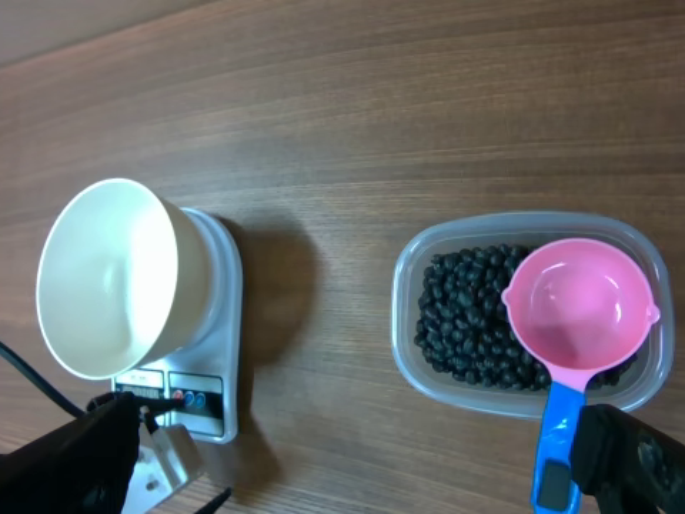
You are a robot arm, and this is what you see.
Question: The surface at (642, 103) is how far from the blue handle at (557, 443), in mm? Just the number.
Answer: 250

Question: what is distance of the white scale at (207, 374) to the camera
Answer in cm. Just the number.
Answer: 43

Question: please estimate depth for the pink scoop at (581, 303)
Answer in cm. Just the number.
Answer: 27

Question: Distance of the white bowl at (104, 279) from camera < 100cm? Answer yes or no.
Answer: Yes.

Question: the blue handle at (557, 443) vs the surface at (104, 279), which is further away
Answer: surface at (104, 279)

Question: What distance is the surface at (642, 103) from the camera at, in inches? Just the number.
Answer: 13

